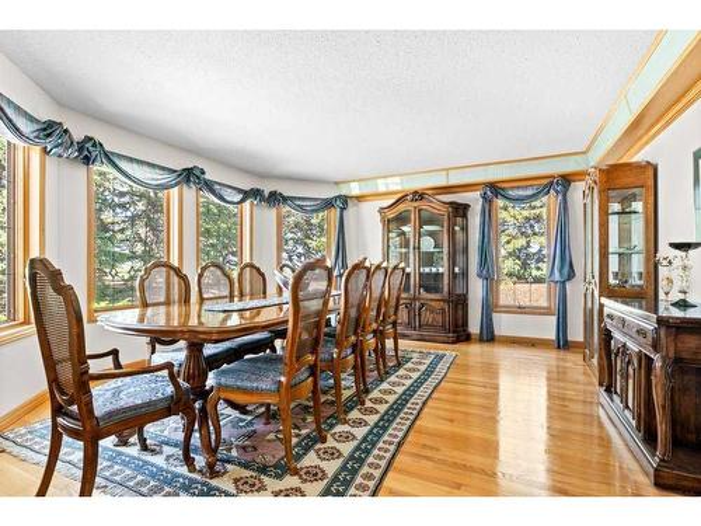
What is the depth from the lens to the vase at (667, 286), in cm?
215.6
